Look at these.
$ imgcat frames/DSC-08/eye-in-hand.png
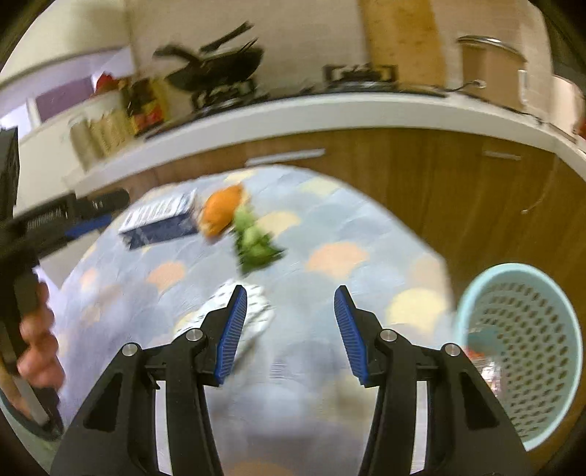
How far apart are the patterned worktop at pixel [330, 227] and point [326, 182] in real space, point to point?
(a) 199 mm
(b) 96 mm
b
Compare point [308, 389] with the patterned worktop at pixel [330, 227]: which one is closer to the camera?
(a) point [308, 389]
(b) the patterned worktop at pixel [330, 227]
a
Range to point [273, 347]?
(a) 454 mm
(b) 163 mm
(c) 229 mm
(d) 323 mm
b
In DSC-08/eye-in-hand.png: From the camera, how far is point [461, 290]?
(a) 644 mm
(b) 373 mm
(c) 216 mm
a
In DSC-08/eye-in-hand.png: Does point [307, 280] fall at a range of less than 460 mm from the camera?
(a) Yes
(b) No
a
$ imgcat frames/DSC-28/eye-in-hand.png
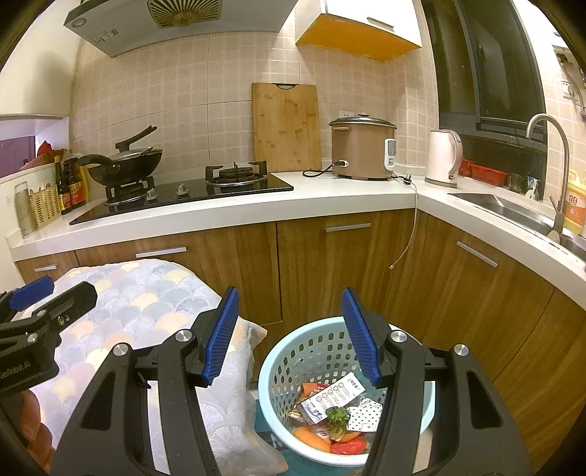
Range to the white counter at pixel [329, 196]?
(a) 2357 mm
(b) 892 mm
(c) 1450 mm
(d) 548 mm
d
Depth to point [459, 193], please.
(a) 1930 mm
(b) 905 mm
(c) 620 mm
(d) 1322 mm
c
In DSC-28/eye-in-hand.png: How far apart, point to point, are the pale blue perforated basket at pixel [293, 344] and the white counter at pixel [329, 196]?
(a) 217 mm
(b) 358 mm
b
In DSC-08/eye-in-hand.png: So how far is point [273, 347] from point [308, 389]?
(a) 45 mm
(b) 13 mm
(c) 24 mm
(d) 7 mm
a
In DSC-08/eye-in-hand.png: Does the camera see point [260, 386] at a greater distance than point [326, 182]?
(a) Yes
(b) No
b
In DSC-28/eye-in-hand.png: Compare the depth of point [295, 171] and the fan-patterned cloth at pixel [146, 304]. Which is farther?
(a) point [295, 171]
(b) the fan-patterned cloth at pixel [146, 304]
a
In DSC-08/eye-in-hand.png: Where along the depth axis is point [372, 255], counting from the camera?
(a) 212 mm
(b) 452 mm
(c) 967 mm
a
